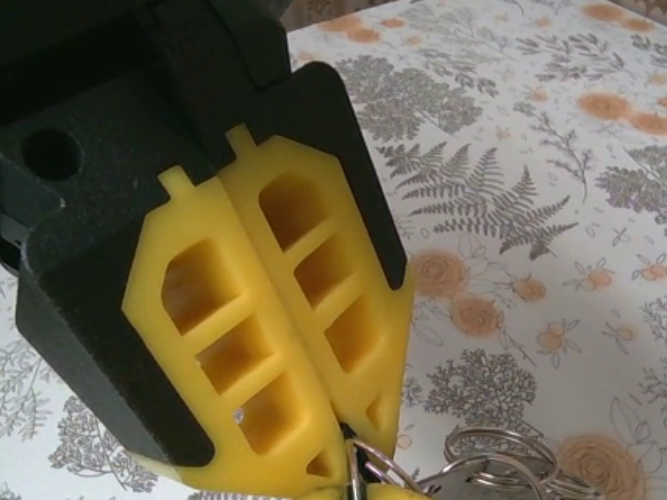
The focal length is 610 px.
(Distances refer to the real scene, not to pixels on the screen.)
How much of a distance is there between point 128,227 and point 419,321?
28.9cm

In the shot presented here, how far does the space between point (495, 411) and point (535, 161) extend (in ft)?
0.717

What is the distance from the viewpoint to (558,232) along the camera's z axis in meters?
0.394

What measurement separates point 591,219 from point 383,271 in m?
0.342

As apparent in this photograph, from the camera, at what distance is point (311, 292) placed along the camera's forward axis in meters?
0.098

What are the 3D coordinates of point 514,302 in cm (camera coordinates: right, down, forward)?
(10.6, 3.1, 35.3)

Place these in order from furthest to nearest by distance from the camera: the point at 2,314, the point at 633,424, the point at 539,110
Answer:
1. the point at 539,110
2. the point at 2,314
3. the point at 633,424

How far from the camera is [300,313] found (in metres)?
0.091

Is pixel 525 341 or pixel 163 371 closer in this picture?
pixel 163 371

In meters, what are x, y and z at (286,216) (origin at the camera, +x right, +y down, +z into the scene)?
(-0.007, -0.005, 0.096)

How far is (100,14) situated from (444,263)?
32.5cm

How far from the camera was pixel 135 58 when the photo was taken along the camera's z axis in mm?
80

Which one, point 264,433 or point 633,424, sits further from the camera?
point 633,424

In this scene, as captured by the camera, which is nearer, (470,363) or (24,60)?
(24,60)

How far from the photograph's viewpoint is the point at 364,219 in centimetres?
9.7

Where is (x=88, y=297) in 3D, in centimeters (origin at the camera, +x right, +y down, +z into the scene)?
(-2.8, 0.6, 7.0)

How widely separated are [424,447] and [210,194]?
24.3 centimetres

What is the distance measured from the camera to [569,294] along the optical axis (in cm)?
35.5

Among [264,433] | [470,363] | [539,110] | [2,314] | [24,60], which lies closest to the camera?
[24,60]

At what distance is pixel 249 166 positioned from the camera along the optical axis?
8.3 centimetres

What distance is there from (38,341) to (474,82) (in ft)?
1.662

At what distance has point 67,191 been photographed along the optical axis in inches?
2.77

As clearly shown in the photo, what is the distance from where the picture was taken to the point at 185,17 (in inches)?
3.06
